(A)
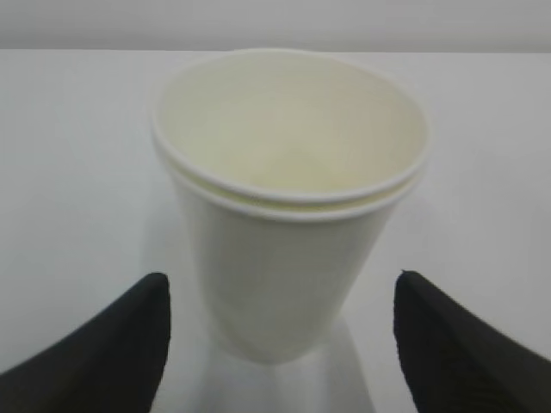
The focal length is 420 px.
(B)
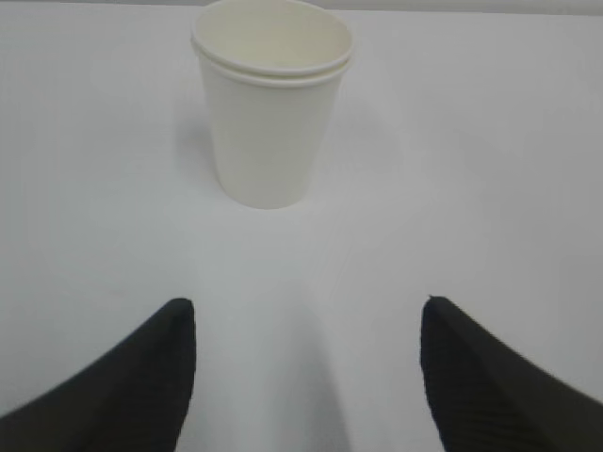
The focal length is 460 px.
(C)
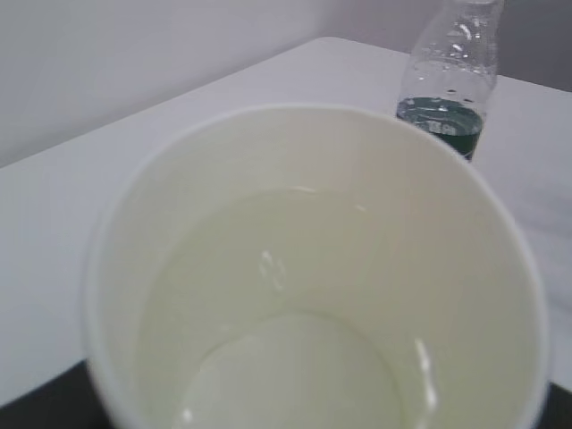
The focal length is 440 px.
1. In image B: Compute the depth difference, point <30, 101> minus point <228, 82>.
About 3.9 inches.
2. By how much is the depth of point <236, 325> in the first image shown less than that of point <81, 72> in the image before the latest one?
7.3 inches.
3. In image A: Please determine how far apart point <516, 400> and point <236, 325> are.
About 3.5 inches.
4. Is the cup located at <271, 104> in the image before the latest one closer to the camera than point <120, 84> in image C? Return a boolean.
True
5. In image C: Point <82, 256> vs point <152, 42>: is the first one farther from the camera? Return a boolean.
False
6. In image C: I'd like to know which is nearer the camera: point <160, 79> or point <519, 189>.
Point <519, 189>.
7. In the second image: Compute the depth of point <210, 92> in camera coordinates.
About 8.2 inches.
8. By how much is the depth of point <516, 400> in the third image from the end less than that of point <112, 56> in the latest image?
15.0 inches.
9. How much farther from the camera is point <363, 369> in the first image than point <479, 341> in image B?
2.3 inches.
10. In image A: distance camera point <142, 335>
About 3.6 inches.
